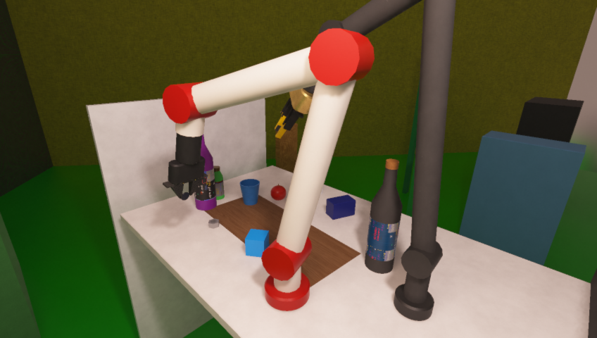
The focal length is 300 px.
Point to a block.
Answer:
(256, 242)

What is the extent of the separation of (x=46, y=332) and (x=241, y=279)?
1449 mm

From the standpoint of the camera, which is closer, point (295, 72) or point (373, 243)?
point (295, 72)

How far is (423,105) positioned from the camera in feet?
1.758

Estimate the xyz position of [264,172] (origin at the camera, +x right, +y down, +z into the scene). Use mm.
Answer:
(-165, 15, 1459)

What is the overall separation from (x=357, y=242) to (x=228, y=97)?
0.591 metres

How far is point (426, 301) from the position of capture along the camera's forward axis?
659mm

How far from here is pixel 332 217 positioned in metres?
1.044

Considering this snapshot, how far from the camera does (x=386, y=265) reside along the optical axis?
0.784 meters

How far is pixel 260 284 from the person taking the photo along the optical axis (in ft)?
2.458

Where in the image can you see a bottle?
(219, 183)

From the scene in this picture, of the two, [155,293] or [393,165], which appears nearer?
[393,165]

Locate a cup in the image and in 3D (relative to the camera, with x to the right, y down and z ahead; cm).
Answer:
(250,191), at (-17.7, 8.4, 110.5)

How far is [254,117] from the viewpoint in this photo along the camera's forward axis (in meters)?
1.463

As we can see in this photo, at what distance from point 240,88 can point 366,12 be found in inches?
10.88

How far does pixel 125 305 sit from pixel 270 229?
4.094 ft

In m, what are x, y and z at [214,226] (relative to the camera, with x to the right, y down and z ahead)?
(-0.274, 0.187, 0.981)

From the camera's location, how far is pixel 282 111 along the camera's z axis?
0.809 metres

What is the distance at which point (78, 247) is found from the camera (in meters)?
2.161

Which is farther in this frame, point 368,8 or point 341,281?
point 341,281
